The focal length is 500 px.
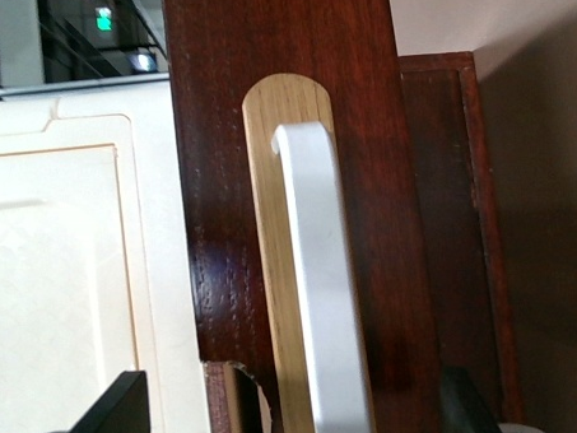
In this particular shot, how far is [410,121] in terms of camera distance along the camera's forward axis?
0.325m

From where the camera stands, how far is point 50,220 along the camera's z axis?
1.071 feet

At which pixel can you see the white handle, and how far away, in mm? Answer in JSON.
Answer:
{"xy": [327, 316], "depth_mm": 134}

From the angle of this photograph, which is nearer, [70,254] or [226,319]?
[226,319]

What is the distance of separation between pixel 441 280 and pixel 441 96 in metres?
0.125

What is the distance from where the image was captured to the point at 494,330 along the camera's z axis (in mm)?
329

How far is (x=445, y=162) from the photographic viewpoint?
32.6 centimetres

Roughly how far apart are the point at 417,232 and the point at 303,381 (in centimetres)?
6.4

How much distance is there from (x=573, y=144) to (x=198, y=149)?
17.7 cm

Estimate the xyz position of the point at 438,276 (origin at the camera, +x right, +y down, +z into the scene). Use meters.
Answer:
(0.101, 0.041, 0.328)

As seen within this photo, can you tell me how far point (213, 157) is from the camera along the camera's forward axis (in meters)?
0.172

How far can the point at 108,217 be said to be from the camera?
32.7 cm

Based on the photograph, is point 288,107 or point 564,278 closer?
point 288,107

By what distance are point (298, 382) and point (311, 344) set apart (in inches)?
0.97

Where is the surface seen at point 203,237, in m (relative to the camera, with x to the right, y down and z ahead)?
(-0.029, 0.007, 0.171)

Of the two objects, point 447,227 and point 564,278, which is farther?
point 447,227

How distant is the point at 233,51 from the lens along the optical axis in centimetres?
17.3

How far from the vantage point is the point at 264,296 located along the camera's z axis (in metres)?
0.169
